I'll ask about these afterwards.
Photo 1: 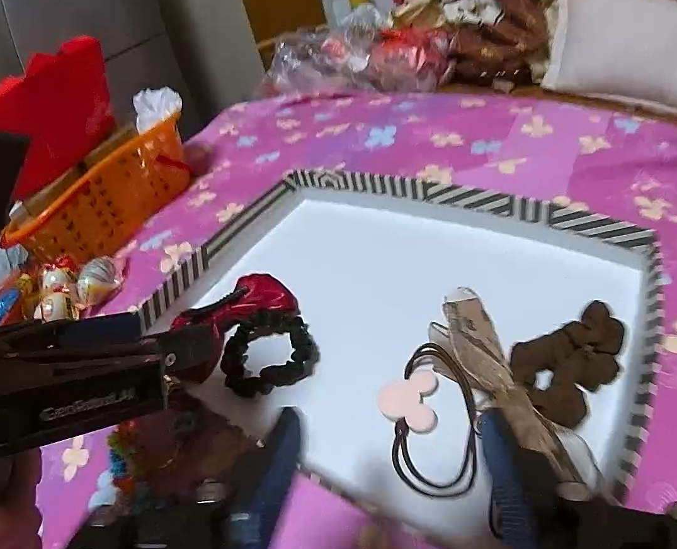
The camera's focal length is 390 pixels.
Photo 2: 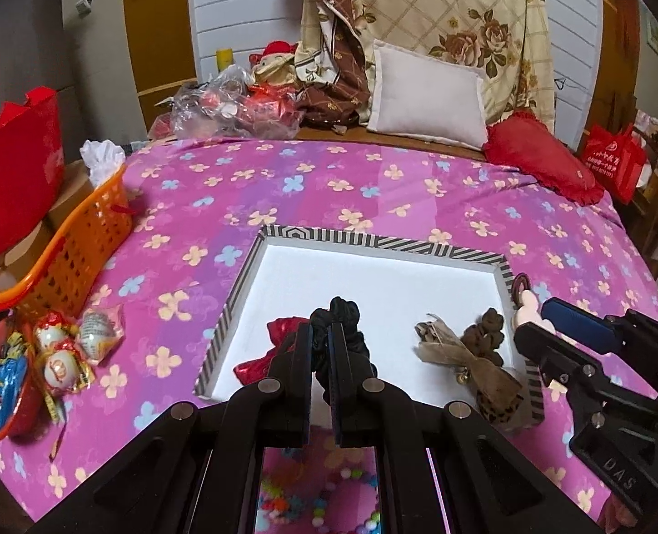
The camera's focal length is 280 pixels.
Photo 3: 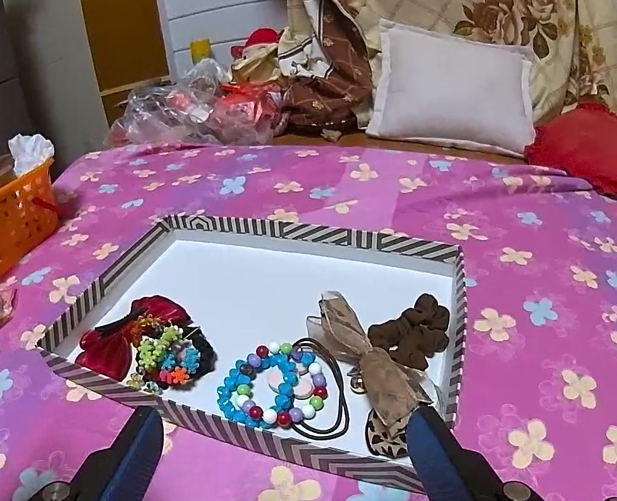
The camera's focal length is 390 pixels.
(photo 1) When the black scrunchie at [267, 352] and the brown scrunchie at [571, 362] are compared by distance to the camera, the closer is the brown scrunchie.
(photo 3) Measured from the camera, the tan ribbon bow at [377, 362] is 9.5 inches away.
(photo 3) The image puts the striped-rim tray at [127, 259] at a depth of 15.1 inches.
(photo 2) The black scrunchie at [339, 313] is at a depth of 5.3 inches.
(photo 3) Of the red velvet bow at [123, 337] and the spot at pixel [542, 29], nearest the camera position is the red velvet bow at [123, 337].
